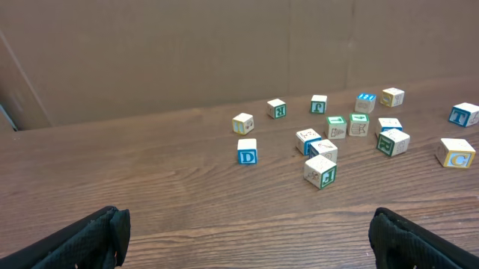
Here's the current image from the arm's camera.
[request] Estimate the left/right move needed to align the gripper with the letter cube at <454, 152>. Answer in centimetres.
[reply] 29.1 right
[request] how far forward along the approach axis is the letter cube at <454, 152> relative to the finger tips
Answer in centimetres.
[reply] 21.3
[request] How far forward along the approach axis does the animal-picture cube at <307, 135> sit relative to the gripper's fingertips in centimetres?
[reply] 28.4
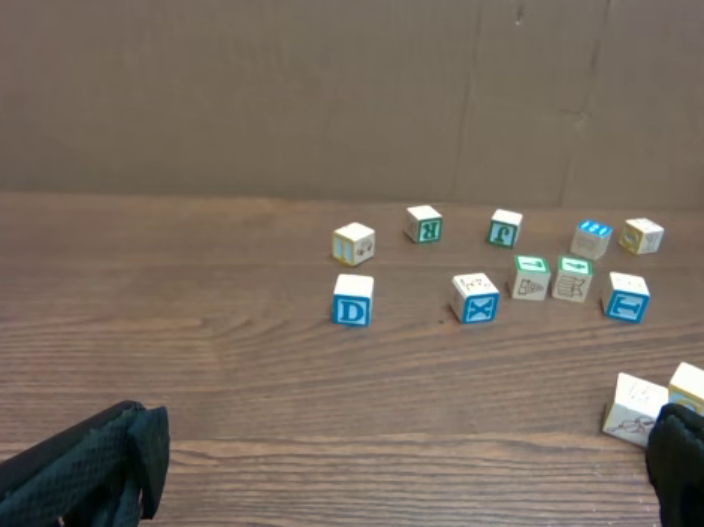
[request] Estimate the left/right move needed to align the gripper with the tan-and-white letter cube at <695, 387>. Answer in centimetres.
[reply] 19.9 right
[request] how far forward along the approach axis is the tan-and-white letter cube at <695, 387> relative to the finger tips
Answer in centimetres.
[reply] 17.5
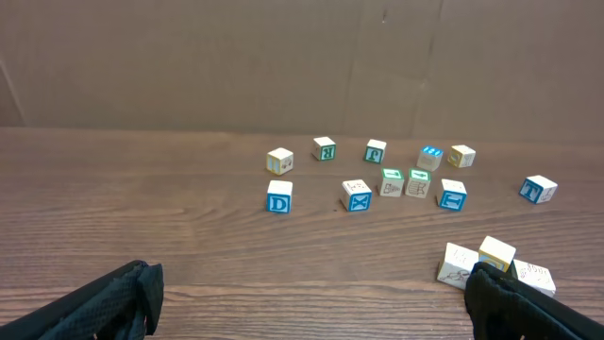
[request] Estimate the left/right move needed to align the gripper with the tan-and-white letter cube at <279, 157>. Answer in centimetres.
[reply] 3.5 left
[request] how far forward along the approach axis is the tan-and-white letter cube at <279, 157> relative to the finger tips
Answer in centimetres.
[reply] 35.6
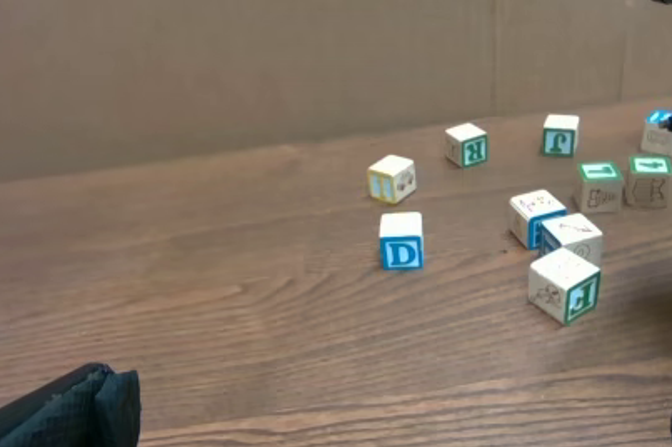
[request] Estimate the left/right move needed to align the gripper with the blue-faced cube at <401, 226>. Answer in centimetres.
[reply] 1.1 right
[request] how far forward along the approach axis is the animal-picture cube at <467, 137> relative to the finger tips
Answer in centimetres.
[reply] 41.4
